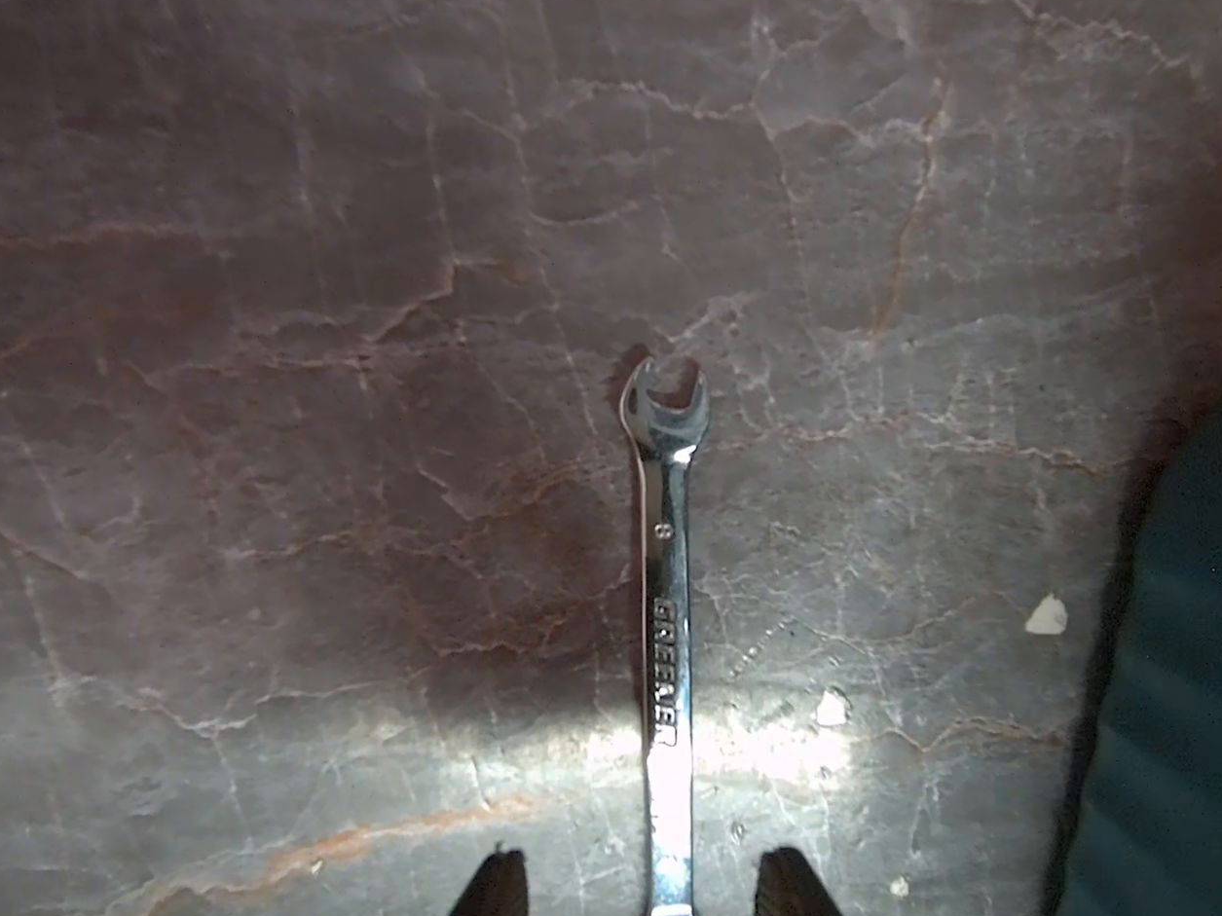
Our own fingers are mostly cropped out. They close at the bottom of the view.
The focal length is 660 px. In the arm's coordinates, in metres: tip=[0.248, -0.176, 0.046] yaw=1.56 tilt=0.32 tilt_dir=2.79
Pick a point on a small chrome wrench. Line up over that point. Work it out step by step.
Small chrome wrench: pixel (664, 431)
Where the gripper would land: (623, 744)
Error right in the image ≈ 0.008 m
Error up in the image ≈ 0.059 m
Image right, in the arm's axes = (cos(yaw), sin(yaw)) = (cos(1.56), sin(1.56)) = (0.011, 1.000)
Image up, in the arm's axes = (-sin(yaw), cos(yaw)) = (-1.000, 0.011)
Move = error right * image right + error up * image up = 0.008 * (0.011, 1.000) + 0.059 * (-1.000, 0.011) = (-0.059, 0.009) m
New position = tip + move = (0.248, -0.176) + (-0.059, 0.009) = (0.189, -0.167) m
Length of the move = sqrt((-0.059)^2 + 0.009^2) = 0.060 m
Lined up to begin with (within 0.02 m)? 0.060 >= 0.02, so no
